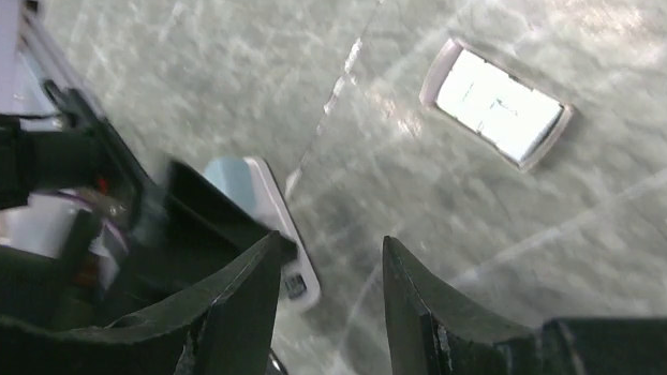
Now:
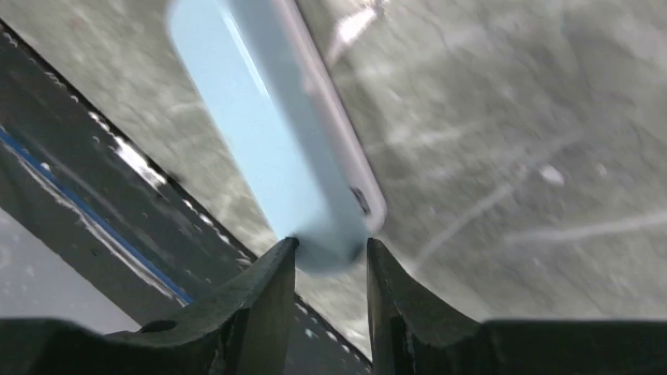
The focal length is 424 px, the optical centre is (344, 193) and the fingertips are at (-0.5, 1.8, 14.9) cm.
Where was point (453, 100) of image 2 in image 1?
[341, 211]
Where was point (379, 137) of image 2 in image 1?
[311, 240]
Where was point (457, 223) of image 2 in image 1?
[360, 297]
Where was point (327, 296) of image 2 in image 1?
[303, 369]
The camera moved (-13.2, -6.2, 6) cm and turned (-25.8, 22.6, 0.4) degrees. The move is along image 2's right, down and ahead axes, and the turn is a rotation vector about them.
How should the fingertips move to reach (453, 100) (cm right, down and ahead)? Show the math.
Match in image 1: (341, 211)
Lens distortion: small
Corrected for the turn = (341, 211) rotated by (25.8, -22.6, -0.4) degrees = (151, 0)
Shift in x = 151 - 453 = -302 px
Pixels from centre = 151 - 344 = -193 px
Depth = (focal length * move right - pixels from centre * move ahead) / shift = (424 * (-13.2) - (-193) * 6) / (-302) = (-5596.8 - (-1158)) / (-302) = -4438.8 / (-302) = 14.7 cm
Right of the camera = (x - centre x) * depth / focal length = (453 - 344) * 14.7 / 424 = 3.8 cm
Down from the camera = (y - centre y) * depth / focal length = (100 - 193) * 14.7 / 424 = -3.2 cm
Offset = (right, down, depth) - fingertips = (3.8, -3.2, 14.7) - (-0.5, 1.8, 14.9) = (4.3, -5.0, -0.2) cm
Between the fingers? no
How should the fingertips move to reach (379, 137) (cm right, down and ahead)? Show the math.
Match in image 1: (311, 240)
Lens distortion: small
Corrected for the turn = (311, 240) rotated by (25.8, -22.6, -0.4) degrees = (116, 35)
Shift in x = 116 - 379 = -263 px
Pixels from centre = 116 - 344 = -228 px
Depth = (focal length * move right - pixels from centre * move ahead) / shift = (424 * (-13.2) - (-228) * 6) / (-263) = (-5596.8 - (-1368)) / (-263) = -4228.8 / (-263) = 16.1 cm
Right of the camera = (x - centre x) * depth / focal length = (379 - 344) * 16.1 / 424 = 1.3 cm
Down from the camera = (y - centre y) * depth / focal length = (137 - 193) * 16.1 / 424 = -2.1 cm
Offset = (right, down, depth) - fingertips = (1.3, -2.1, 16.1) - (-0.5, 1.8, 14.9) = (1.8, -3.9, 1.2) cm
Between the fingers? no
